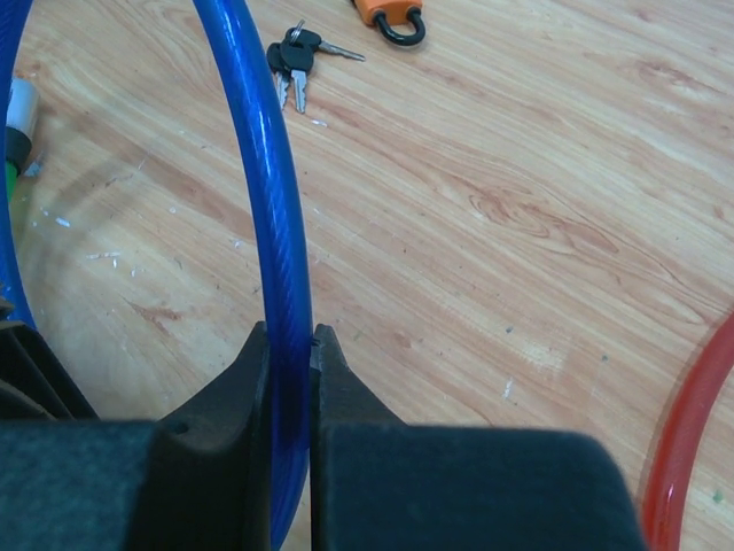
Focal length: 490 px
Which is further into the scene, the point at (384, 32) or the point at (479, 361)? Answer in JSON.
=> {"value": "point at (384, 32)"}
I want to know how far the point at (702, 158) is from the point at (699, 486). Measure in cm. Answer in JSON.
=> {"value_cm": 20.6}
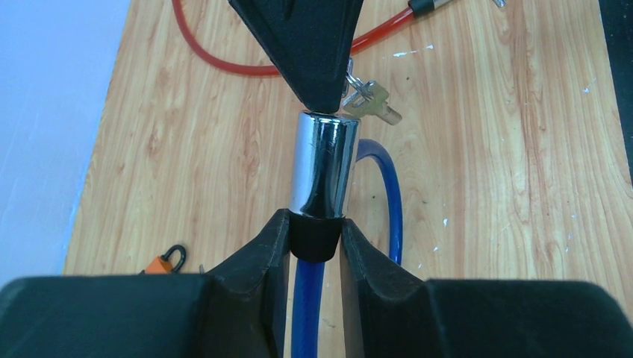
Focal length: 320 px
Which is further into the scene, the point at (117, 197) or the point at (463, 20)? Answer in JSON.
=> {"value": "point at (117, 197)"}
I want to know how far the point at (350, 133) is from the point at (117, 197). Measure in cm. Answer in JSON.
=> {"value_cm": 49.9}
